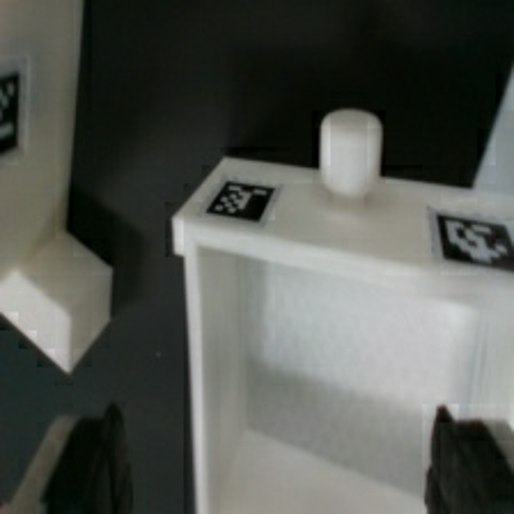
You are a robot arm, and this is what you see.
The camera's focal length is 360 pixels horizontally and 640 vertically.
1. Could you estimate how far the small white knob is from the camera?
Close to 4.5in.
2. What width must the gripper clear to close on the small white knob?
That'd be about 0.7in.
